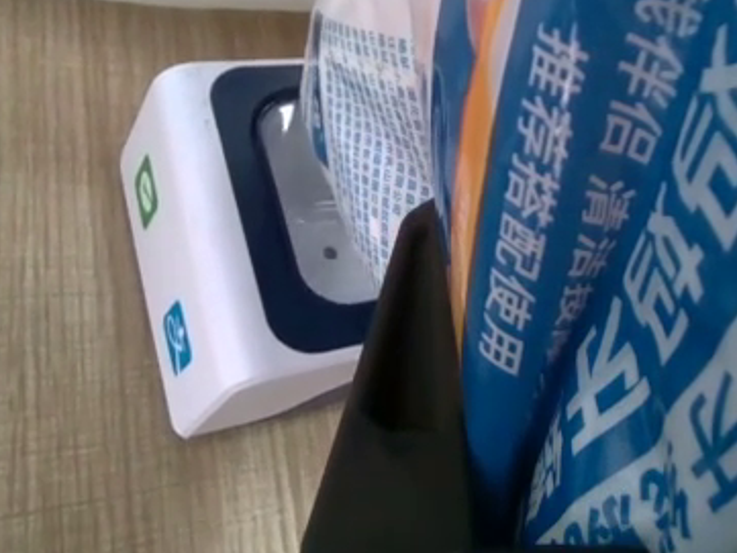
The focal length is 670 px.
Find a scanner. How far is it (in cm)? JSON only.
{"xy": [235, 247], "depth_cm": 16.8}
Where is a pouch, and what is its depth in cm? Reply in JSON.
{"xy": [684, 207], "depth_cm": 5.7}
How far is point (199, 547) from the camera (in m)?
0.186
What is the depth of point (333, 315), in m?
0.178
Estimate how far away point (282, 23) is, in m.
0.282
